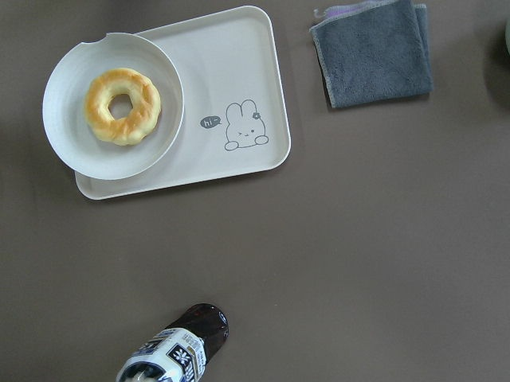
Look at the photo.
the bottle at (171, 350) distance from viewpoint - 34.2 cm
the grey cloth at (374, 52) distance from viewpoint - 45.7 cm
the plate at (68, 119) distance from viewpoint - 51.8 cm
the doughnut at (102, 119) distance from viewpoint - 48.7 cm
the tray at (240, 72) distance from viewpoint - 49.4 cm
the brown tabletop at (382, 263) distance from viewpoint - 45.1 cm
